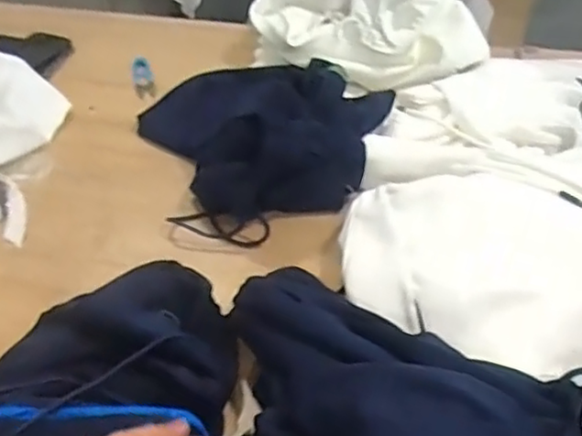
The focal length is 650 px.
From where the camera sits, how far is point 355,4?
0.939 metres

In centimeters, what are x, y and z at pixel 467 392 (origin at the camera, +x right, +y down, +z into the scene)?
(11.5, 11.3, 42.6)

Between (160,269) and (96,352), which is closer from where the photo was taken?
(96,352)

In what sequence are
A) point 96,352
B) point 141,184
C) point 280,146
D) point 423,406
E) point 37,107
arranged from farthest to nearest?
point 37,107 > point 141,184 > point 280,146 > point 96,352 > point 423,406

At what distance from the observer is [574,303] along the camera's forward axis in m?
0.512

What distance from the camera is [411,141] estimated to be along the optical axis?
0.769 meters

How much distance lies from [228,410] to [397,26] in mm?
604

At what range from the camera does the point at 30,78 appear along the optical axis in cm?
88.7

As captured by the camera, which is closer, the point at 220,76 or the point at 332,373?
the point at 332,373

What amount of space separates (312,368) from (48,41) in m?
0.816

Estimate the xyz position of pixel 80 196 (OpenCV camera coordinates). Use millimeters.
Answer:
(-245, -25, 752)

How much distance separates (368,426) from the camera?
1.347 feet

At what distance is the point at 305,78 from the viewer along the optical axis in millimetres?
820

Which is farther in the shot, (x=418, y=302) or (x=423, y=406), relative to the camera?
(x=418, y=302)

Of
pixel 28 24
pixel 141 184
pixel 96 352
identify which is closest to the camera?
pixel 96 352

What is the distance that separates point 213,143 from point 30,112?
279mm

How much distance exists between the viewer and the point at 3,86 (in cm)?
86.7

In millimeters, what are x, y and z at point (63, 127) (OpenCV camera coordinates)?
(-304, -121, 865)

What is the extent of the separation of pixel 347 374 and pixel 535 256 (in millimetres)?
200

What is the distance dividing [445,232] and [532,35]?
204.3 centimetres

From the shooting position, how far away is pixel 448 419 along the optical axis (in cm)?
41.0

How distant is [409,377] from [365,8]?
64.3 centimetres

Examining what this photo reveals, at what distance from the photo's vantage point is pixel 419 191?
60.1cm
